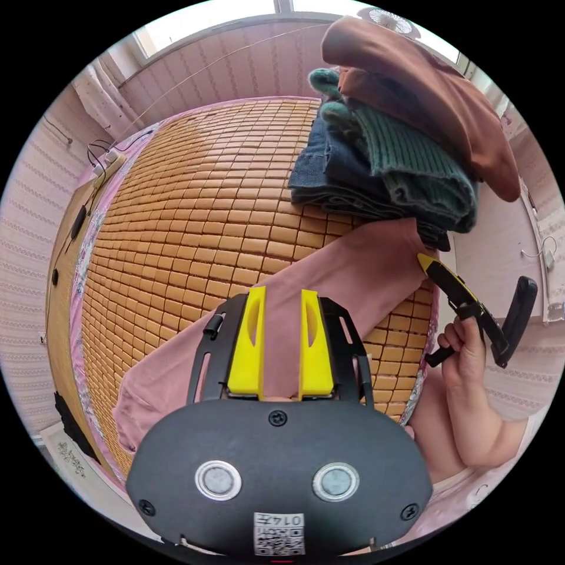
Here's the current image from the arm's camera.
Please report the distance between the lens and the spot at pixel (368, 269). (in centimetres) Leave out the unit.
21.4

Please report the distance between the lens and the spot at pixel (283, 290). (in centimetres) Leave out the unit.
21.9

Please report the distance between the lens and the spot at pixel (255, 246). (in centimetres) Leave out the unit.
23.1

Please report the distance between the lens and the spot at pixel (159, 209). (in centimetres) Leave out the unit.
25.9

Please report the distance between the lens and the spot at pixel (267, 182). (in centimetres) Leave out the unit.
24.5

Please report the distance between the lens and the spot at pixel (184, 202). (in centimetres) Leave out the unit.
25.4

